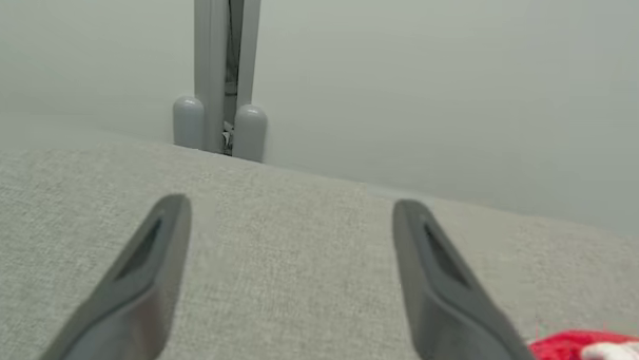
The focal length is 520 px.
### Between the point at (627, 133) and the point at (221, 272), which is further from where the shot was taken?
The point at (627, 133)

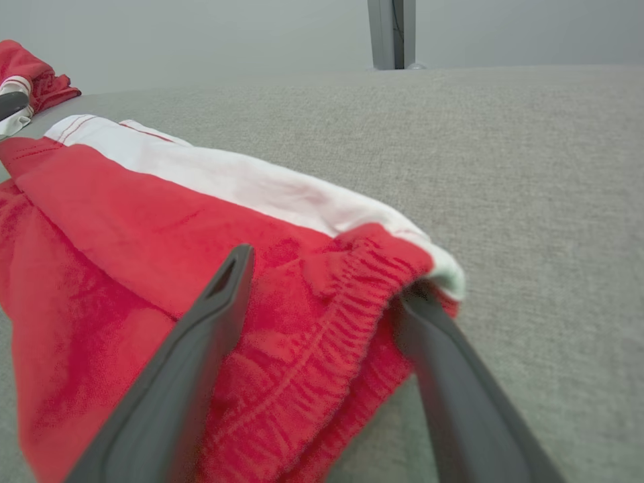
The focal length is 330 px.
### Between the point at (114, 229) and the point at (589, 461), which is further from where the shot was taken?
The point at (114, 229)

